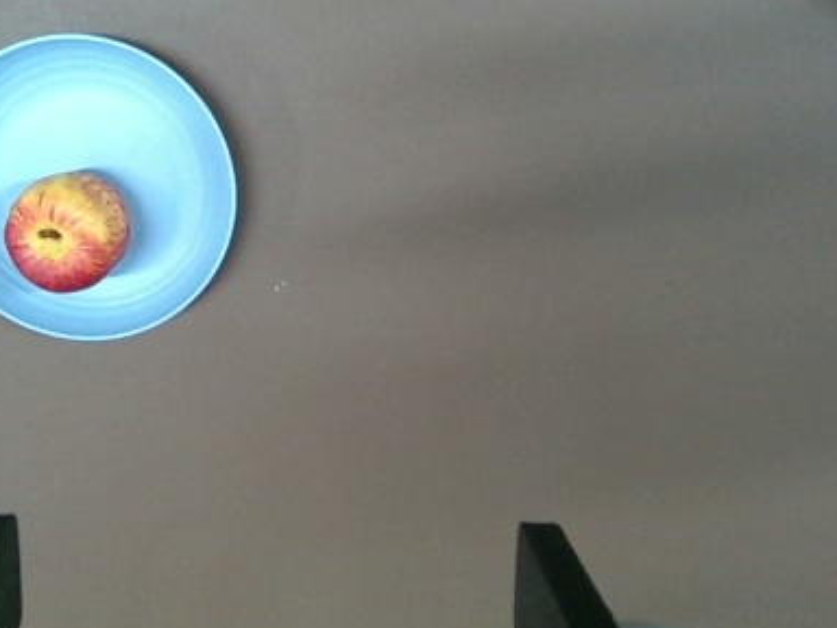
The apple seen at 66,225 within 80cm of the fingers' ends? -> yes
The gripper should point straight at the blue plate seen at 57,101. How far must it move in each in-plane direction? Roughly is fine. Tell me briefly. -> 16cm to the left and 13cm up, then it's aligned.
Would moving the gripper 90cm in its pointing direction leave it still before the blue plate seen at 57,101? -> no
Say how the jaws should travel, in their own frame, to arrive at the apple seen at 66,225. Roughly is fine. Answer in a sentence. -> Measured from the fingertips in the tool frame, the apple seen at 66,225 lies 14cm to the left, 5cm up and 35cm forward.
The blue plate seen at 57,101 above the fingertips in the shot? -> Yes.
